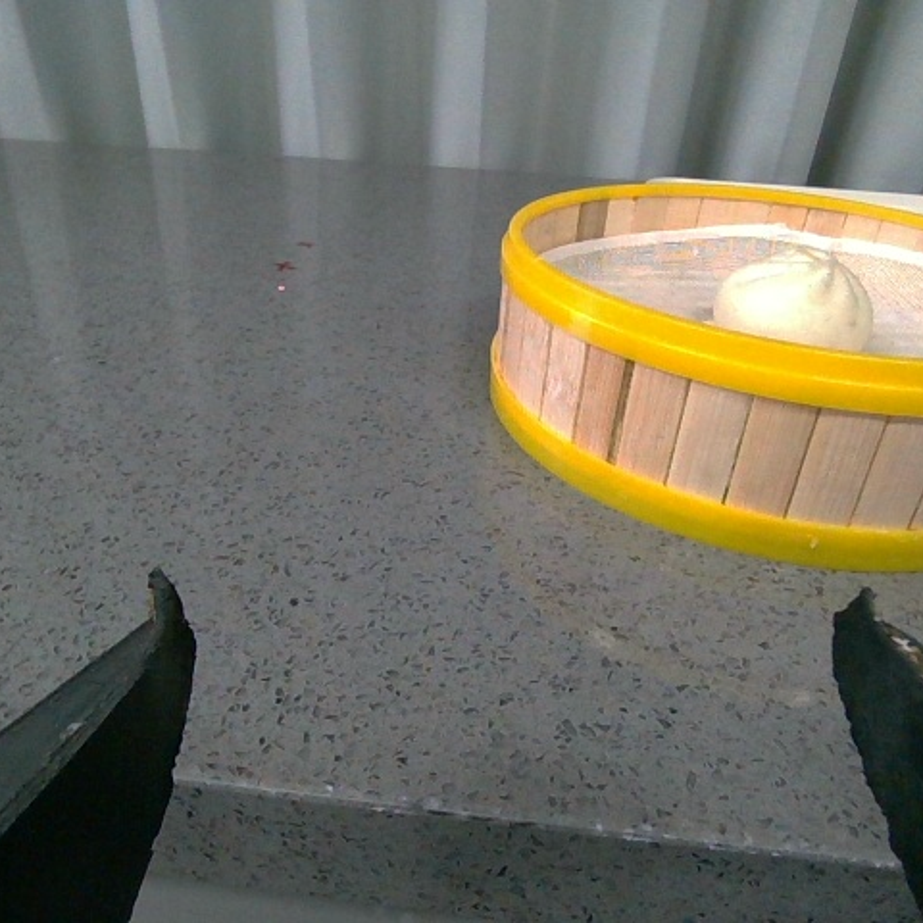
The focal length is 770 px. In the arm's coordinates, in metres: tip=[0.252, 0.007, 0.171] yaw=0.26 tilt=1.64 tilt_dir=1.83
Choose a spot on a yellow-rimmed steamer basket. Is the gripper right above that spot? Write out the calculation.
Yellow-rimmed steamer basket: at (795, 452)
Going straight down, the gripper lands: below the picture
Error right in the picture ≈ 0.093 m
Error up in the picture ≈ 0.113 m
Picture right, in the arm's axes = (cos(yaw), sin(yaw)) = (cos(0.26), sin(0.26)) = (0.966, 0.257)
Picture up, in the arm's axes = (-sin(yaw), cos(yaw)) = (-0.257, 0.966)
Move = error right * picture right + error up * picture up = 0.093 * (0.966, 0.257) + 0.113 * (-0.257, 0.966) = (0.061, 0.133) m
Target = tip + move = (0.252, 0.007) + (0.061, 0.133) = (0.313, 0.140) m
Distance to move = sqrt(0.061^2 + 0.133^2) = 0.146 m
Lined up (within 0.02 m)? 0.146 >= 0.02, so no
